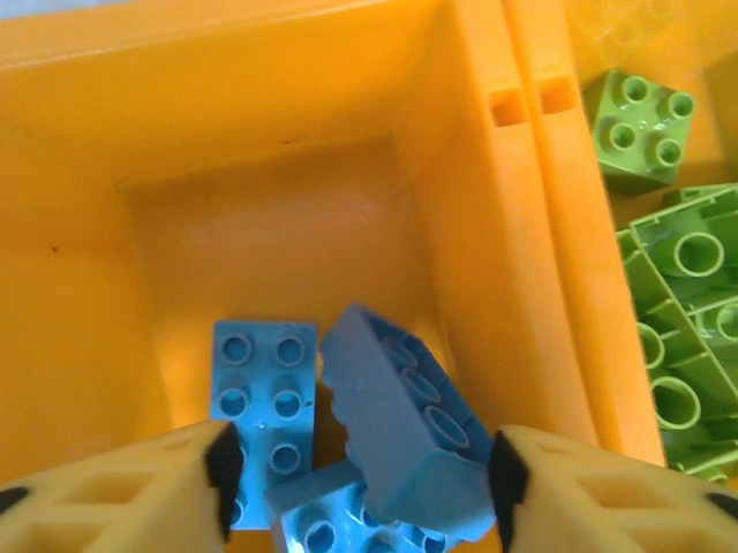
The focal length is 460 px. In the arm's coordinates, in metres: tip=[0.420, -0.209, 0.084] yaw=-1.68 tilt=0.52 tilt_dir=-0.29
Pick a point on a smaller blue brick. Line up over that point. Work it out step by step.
Smaller blue brick: pixel (318, 509)
Spot straight below the gripper: (360, 430)
Gap right in the image: about -0.009 m
Gap up in the image: about -0.024 m
Image right, in the arm's axes = (cos(yaw), sin(yaw)) = (cos(-1.68), sin(-1.68)) = (-0.109, -0.994)
Image up, in the arm's axes = (-sin(yaw), cos(yaw)) = (0.994, -0.109)
Move = gap right * image right + gap up * image up = -0.009 * (-0.109, -0.994) + (-0.024) * (0.994, -0.109) = (-0.023, 0.012) m
Goal = tip + move = (0.420, -0.209) + (-0.023, 0.012) = (0.397, -0.197) m
Distance to move = sqrt((-0.023)^2 + 0.012^2) = 0.026 m
Lined up before moving (within 0.02 m)? 0.026 >= 0.02, so no
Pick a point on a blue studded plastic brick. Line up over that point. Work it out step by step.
Blue studded plastic brick: pixel (262, 360)
Spot straight below the gripper: (360, 430)
Gap right in the image: about -0.026 m
Gap up in the image: about 0.012 m
Image right, in the arm's axes = (cos(yaw), sin(yaw)) = (cos(-1.68), sin(-1.68)) = (-0.109, -0.994)
Image up, in the arm's axes = (-sin(yaw), cos(yaw)) = (0.994, -0.109)
Move = gap right * image right + gap up * image up = -0.026 * (-0.109, -0.994) + 0.012 * (0.994, -0.109) = (0.015, 0.025) m
Goal = tip + move = (0.420, -0.209) + (0.015, 0.025) = (0.435, -0.184) m
Distance to move = sqrt(0.015^2 + 0.025^2) = 0.029 m
Lined up before moving (within 0.02 m)? 0.029 >= 0.02, so no
